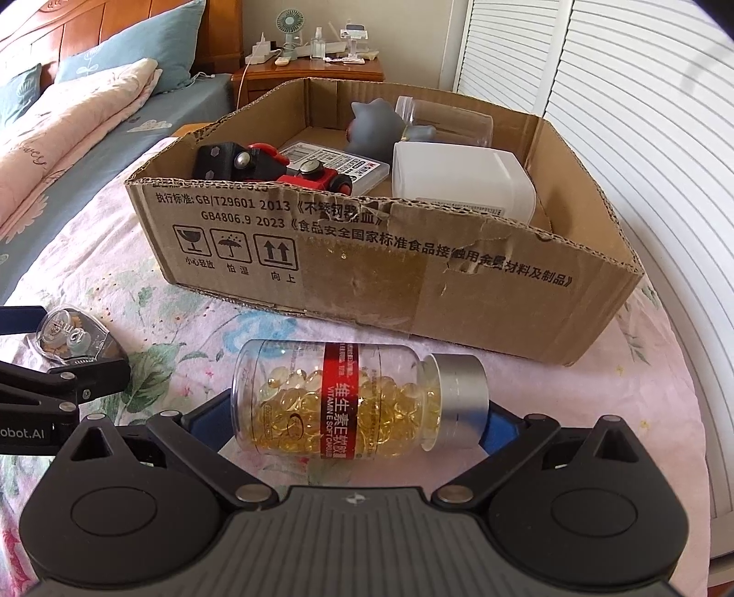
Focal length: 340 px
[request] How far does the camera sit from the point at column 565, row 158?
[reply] 8.0 inches
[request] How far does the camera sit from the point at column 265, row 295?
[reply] 6.9 inches
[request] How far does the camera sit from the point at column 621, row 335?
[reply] 7.2 inches
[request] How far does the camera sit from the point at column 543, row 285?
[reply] 4.9 inches
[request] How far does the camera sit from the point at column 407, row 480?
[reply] 5.2 inches
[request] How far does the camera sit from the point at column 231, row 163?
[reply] 7.0 inches
